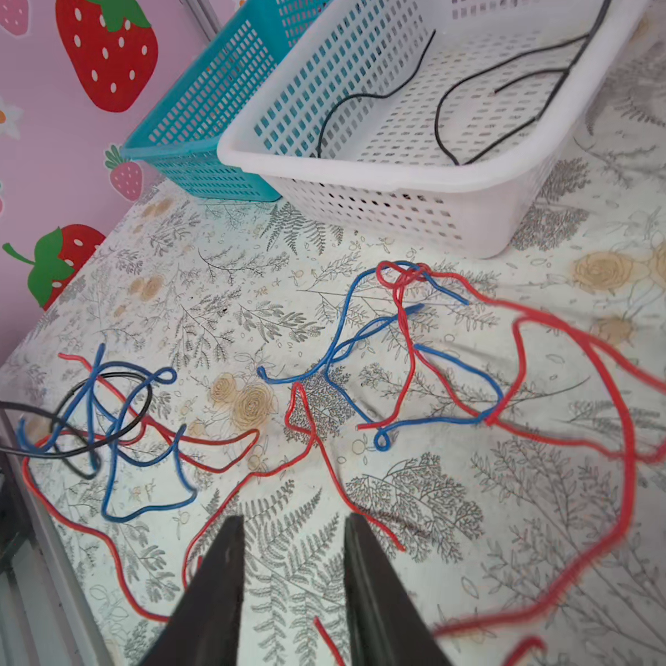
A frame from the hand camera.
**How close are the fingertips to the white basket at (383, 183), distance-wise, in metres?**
0.167

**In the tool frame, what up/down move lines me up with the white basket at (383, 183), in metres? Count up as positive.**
0.060

